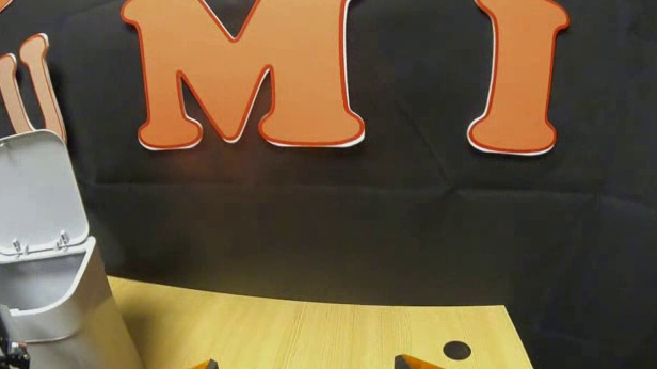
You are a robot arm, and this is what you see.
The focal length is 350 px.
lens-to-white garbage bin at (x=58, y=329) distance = 245 millimetres
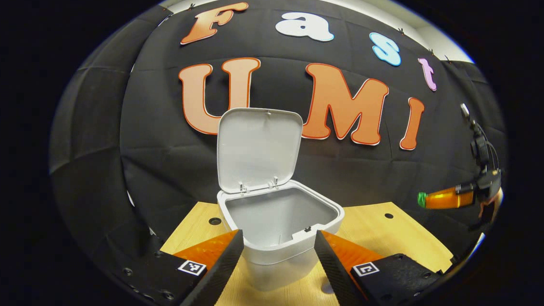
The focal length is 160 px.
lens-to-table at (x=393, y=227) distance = 457 millimetres
